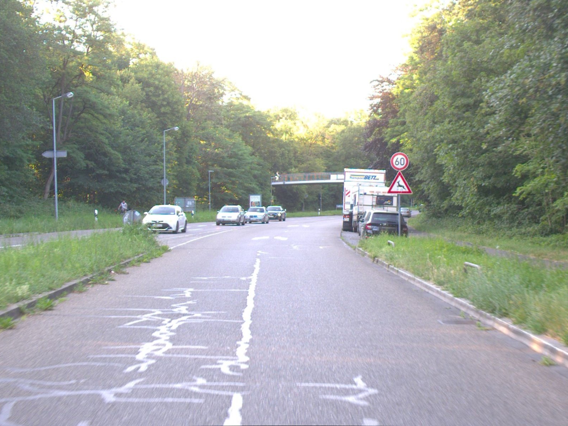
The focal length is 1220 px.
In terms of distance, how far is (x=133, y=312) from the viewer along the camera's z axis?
17.2m

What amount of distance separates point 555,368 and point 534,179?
41454mm

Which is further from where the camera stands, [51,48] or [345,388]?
[51,48]

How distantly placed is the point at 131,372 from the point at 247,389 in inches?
57.1

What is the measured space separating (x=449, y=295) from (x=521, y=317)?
16.2 feet

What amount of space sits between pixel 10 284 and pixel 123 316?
2.16 m

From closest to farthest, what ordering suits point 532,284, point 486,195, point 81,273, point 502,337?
1. point 502,337
2. point 532,284
3. point 81,273
4. point 486,195

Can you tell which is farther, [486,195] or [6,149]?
[6,149]

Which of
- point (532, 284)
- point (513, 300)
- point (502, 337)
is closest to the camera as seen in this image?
point (502, 337)

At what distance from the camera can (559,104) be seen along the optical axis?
18422 millimetres

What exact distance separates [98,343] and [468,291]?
7.00m

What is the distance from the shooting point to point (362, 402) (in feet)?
31.3

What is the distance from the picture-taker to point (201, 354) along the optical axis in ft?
41.3

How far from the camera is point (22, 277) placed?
19.0 metres

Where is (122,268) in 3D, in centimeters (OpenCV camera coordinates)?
(-344, 118, 2594)

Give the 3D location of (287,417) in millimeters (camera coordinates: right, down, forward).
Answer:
(21, 1474, 8828)

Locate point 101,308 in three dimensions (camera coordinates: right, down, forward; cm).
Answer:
(-267, 139, 1779)

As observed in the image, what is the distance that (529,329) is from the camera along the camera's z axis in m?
13.8

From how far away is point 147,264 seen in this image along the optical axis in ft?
94.6

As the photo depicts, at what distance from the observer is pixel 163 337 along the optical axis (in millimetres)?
14099

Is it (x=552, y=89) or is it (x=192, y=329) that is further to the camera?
(x=552, y=89)

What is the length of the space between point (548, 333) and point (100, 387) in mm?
5240

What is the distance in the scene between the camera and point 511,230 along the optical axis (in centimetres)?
5045
